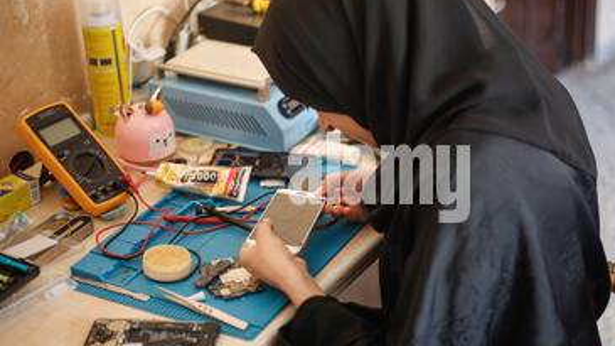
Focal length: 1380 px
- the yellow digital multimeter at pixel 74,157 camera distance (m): 1.89
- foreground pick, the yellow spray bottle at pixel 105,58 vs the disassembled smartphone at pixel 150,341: disassembled smartphone
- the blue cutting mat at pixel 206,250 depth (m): 1.79
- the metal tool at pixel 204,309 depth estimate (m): 1.68
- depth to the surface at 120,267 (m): 1.77
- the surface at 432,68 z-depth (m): 1.63
